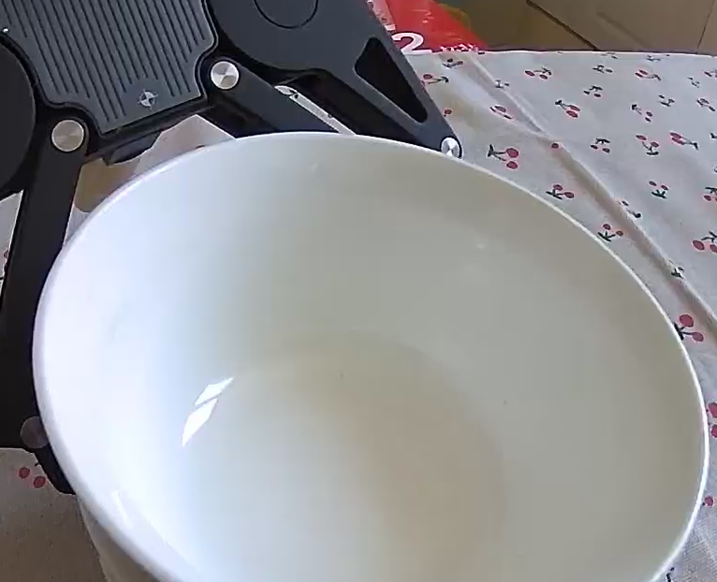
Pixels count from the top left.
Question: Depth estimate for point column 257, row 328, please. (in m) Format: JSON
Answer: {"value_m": 0.13}

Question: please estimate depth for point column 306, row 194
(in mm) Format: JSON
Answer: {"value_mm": 133}

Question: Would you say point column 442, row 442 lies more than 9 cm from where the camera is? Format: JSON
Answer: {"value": true}

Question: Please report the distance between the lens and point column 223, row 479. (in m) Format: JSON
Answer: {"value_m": 0.12}

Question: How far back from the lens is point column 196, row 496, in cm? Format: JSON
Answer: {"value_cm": 11}

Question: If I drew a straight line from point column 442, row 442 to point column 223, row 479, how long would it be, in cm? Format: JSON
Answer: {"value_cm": 4}

